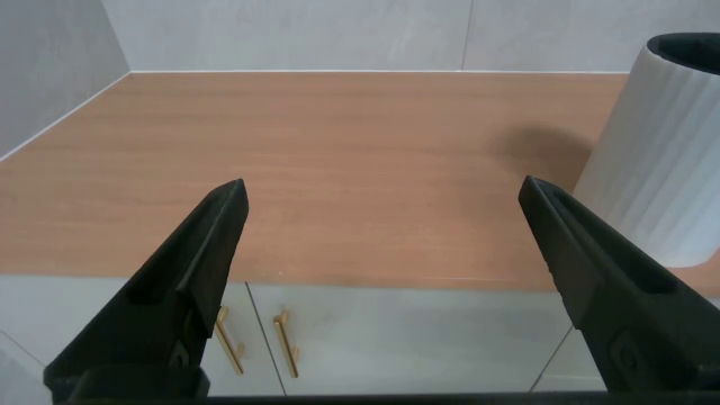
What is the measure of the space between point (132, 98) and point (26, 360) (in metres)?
0.487

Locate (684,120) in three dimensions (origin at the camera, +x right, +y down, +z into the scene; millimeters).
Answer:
(269, -69, 299)

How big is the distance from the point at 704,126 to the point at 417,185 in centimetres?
28.3

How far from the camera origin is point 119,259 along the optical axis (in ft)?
1.321

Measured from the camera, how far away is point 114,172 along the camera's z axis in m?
0.531

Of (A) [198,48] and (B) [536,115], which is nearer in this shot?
(B) [536,115]

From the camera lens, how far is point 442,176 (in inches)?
19.84

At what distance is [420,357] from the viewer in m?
0.495

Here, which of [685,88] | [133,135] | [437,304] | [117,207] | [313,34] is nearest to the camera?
[685,88]

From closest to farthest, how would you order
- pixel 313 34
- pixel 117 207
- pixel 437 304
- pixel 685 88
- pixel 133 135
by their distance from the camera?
1. pixel 685 88
2. pixel 437 304
3. pixel 117 207
4. pixel 133 135
5. pixel 313 34

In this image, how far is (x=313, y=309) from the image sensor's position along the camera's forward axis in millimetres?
408

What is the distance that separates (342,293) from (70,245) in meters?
0.322

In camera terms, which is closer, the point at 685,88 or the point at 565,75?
the point at 685,88

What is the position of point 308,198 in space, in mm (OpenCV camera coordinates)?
(-64, -8, 472)

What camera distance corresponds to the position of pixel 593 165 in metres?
0.404

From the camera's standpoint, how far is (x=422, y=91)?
72.8 centimetres

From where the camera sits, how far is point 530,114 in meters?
0.649

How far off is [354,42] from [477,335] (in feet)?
2.046

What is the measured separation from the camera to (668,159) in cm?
31.9

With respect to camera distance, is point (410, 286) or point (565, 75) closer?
point (410, 286)

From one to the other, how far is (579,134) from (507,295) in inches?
14.23

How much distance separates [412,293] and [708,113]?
288 mm

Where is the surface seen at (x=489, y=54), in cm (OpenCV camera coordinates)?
(28.2, -32.3, 78.7)
